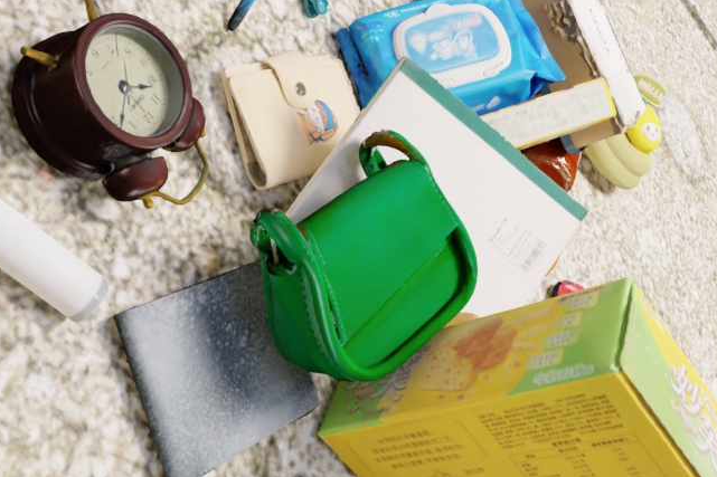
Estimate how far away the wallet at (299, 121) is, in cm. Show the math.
Edge pixels: (276, 55), (309, 176)
Actual span ~ 8.5 cm
Apparent span = sqrt((309 - 276)**2 + (176 - 55)**2) = 125 px
Focal length ~ 1030 px
Distance = focal length * actual span / apparent span = 1030 * 8.5 / 125 = 70.0 cm
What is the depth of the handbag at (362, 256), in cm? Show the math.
Edge pixels: (273, 340), (456, 212)
Actual span ~ 13.2 cm
Apparent span = sqrt((456 - 273)**2 + (340 - 212)**2) = 223 px
Distance = focal length * actual span / apparent span = 1030 * 13.2 / 223 = 61.0 cm
